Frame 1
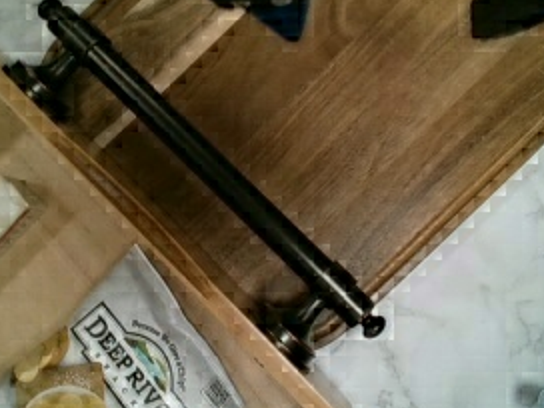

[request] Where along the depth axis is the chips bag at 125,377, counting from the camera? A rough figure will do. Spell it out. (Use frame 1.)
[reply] forty centimetres
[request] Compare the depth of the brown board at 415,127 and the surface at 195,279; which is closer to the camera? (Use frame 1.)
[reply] the surface at 195,279
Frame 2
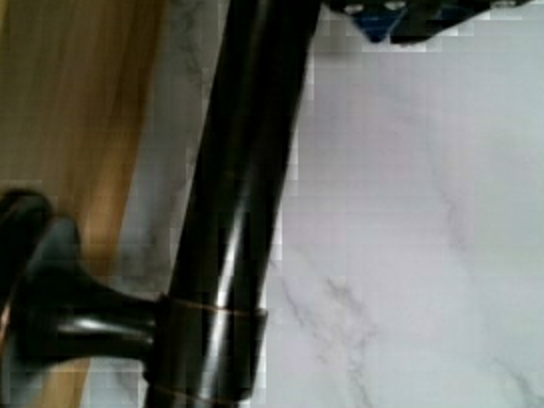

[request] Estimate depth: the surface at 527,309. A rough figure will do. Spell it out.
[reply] twenty-three centimetres
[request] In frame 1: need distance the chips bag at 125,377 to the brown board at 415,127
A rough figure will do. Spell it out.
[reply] twenty-six centimetres
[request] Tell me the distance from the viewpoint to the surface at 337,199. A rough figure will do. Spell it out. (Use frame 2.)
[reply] twenty-three centimetres
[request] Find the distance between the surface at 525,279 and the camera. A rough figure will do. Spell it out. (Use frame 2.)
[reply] twenty-three centimetres
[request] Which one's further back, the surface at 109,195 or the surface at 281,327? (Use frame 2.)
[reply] the surface at 281,327
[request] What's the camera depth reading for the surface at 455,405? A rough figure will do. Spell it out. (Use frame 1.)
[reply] forty-four centimetres
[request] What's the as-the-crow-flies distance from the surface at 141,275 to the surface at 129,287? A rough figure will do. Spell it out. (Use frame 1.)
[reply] one centimetre
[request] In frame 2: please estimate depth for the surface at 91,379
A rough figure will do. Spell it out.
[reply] twenty-three centimetres
